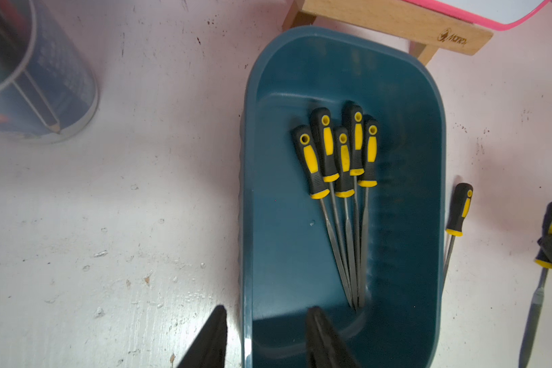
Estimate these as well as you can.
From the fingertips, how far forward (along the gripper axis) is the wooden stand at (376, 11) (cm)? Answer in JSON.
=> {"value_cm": 14}
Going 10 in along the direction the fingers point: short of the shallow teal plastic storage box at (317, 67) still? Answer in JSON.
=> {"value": false}
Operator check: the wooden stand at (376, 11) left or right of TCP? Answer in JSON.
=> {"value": "right"}
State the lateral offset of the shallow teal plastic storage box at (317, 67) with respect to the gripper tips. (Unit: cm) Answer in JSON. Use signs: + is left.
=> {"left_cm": -4}
